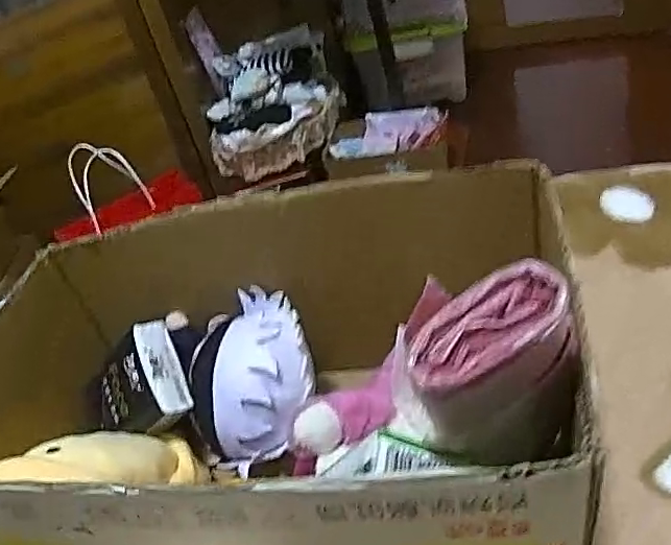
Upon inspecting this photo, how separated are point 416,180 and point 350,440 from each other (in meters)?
0.106

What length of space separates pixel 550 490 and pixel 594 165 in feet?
4.326

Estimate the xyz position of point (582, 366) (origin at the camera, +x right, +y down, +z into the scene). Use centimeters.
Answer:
(6.7, 2.4, 16.5)

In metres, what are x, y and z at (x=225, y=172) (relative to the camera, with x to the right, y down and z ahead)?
(-0.224, -0.209, 1.312)

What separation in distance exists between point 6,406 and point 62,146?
4.368 ft

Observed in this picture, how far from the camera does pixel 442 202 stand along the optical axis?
0.860 feet

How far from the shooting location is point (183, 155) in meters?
1.386

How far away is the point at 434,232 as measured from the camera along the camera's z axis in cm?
27.2

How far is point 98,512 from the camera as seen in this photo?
0.180 meters

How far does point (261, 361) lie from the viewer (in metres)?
0.279

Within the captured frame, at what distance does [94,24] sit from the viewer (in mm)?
1281

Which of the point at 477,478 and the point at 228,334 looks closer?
the point at 477,478

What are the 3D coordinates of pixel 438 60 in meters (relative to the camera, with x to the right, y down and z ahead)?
(0.248, -0.527, 1.513)

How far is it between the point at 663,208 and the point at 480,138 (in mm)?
1168

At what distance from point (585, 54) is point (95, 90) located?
1.400 metres

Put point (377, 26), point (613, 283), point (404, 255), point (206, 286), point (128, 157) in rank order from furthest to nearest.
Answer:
point (128, 157) → point (377, 26) → point (613, 283) → point (206, 286) → point (404, 255)

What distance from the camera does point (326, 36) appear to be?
1.507 metres

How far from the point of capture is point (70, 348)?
0.314 metres

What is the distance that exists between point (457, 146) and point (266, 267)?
1.073 meters

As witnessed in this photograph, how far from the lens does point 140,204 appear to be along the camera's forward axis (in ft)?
3.116

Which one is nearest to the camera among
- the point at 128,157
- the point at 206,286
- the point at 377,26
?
the point at 206,286

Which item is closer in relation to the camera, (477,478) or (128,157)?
(477,478)
